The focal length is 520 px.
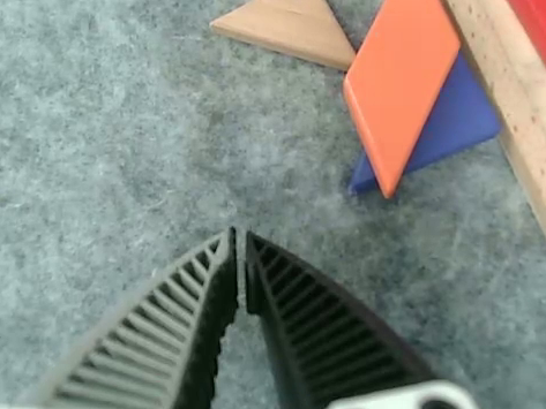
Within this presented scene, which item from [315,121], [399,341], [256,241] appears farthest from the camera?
[315,121]

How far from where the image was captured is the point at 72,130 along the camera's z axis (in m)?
0.141

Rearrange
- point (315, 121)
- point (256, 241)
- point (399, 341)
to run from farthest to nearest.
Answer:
point (315, 121) > point (256, 241) > point (399, 341)

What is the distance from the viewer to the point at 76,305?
0.136 metres

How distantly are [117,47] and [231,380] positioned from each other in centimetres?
9.4

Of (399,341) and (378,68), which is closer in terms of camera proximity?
(399,341)

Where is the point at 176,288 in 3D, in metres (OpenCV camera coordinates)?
(-0.019, 0.017, 0.105)

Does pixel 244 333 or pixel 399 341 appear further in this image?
pixel 244 333

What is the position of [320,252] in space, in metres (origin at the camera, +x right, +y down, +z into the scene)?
(0.013, 0.013, 0.139)

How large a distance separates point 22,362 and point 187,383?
2.74 inches

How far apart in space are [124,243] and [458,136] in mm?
91

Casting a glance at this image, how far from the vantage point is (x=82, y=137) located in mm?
141

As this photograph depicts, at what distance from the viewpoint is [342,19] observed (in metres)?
0.144

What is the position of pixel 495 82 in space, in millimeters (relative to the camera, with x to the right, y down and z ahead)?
(58, -32, 135)

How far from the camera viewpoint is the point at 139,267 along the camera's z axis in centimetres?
13.7

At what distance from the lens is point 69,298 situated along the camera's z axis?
5.36 inches

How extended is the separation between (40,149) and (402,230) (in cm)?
9.9

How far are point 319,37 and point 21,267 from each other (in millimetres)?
98

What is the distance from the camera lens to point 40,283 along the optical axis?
0.447ft

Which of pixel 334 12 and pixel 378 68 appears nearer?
pixel 378 68

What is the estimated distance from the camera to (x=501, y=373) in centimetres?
13.8

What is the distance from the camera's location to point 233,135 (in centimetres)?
14.2

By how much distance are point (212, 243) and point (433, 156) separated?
6.0cm
